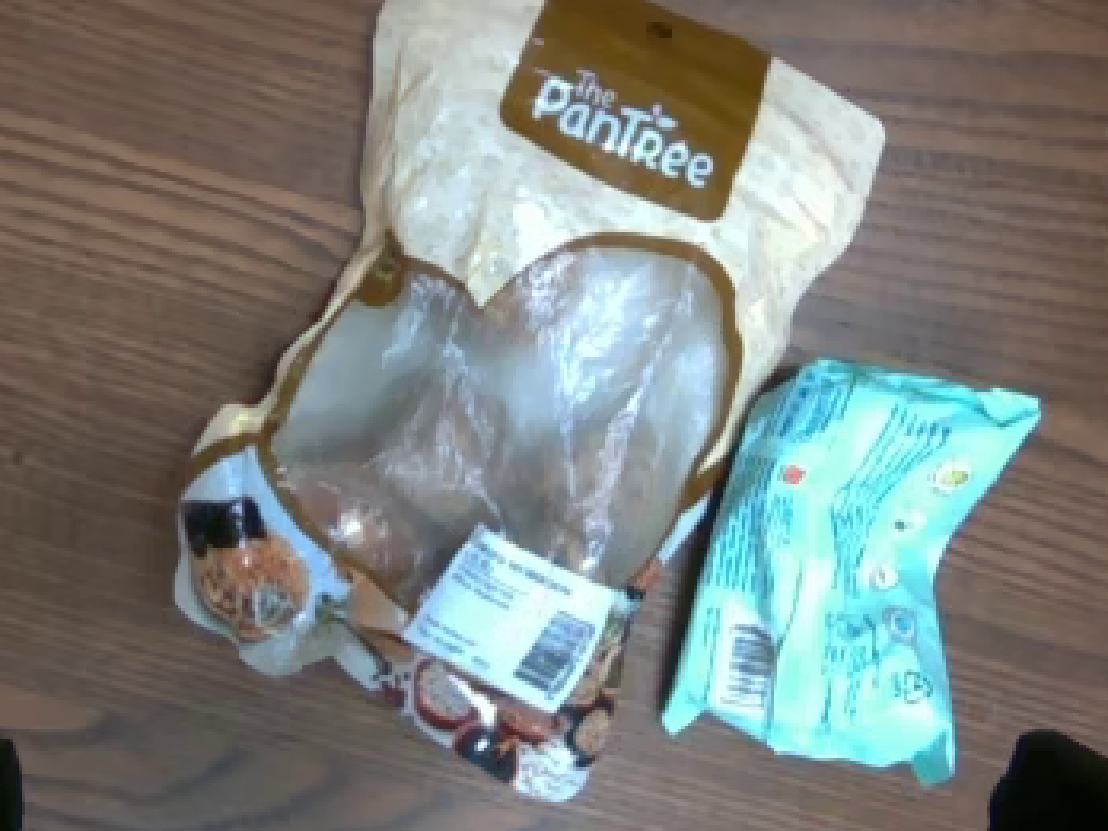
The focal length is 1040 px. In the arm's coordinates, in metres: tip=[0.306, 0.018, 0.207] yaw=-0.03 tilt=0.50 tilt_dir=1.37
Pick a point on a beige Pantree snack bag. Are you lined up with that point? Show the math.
Beige Pantree snack bag: at (440, 504)
Where the gripper would land: (427, 561)
Error right in the image ≈ 0.004 m
Error up in the image ≈ 0.016 m
Image right, in the arm's axes = (cos(yaw), sin(yaw)) = (cos(-0.03), sin(-0.03)) = (1.000, -0.030)
Image up, in the arm's axes = (-sin(yaw), cos(yaw)) = (0.030, 1.000)
Move = error right · image right + error up · image up = 0.004 · (1.000, -0.030) + 0.016 · (0.030, 1.000) = (0.004, 0.016) m
Goal = tip + move = (0.306, 0.018) + (0.004, 0.016) = (0.310, 0.034) m
Length of the move = √(0.004² + 0.016²) = 0.016 m
Lined up (within 0.02 m)? 0.016 < 0.02, so yes
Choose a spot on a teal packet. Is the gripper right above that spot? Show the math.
Teal packet: at (880, 450)
Where the gripper would land: (427, 561)
Error right in the image ≈ 0.124 m
Error up in the image ≈ 0.032 m
Image right, in the arm's axes = (cos(yaw), sin(yaw)) = (cos(-0.03), sin(-0.03)) = (1.000, -0.030)
Image up, in the arm's axes = (-sin(yaw), cos(yaw)) = (0.030, 1.000)
Move = error right · image right + error up · image up = 0.124 · (1.000, -0.030) + 0.032 · (0.030, 1.000) = (0.125, 0.028) m
Goal = tip + move = (0.306, 0.018) + (0.125, 0.028) = (0.431, 0.046) m
Length of the move = √(0.125² + 0.028²) = 0.128 m
Lined up (within 0.02 m)? 0.128 ≥ 0.02, so no
